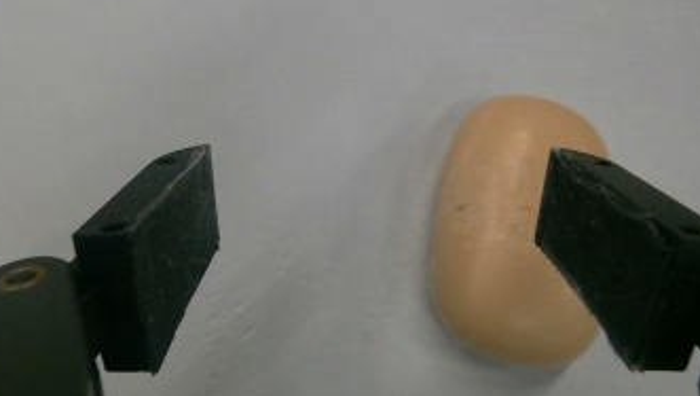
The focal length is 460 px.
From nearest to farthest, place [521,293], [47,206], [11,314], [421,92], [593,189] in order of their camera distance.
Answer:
[11,314] < [593,189] < [521,293] < [47,206] < [421,92]

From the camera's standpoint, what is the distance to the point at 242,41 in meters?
0.191

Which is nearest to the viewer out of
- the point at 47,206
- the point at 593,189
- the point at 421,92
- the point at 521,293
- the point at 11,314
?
the point at 11,314

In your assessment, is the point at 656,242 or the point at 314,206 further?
the point at 314,206

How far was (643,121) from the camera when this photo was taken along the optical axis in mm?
189

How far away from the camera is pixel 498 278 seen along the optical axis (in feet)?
0.455

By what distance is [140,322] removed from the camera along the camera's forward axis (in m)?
0.073

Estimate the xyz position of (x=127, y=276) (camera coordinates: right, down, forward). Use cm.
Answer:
(-3.4, 1.2, 7.1)

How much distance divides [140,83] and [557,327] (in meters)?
0.173

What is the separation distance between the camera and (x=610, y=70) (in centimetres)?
19.7

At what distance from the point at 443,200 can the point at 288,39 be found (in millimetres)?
97

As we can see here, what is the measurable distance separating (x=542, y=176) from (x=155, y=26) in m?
0.165

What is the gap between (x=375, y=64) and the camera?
0.191 meters

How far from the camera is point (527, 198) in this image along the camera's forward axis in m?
0.147

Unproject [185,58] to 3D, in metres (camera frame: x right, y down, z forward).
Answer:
(-0.068, -0.057, 0.187)

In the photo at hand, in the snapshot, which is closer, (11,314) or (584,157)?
(11,314)

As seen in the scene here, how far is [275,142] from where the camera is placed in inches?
6.92

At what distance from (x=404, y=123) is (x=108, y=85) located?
11.8 cm

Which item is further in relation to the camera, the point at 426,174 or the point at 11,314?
the point at 426,174

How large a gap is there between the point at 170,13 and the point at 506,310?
176 mm

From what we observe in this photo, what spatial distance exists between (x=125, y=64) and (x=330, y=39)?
8.4cm

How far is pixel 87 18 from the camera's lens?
0.191m

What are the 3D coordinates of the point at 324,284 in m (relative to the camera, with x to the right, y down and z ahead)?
(-0.009, 0.030, 0.158)
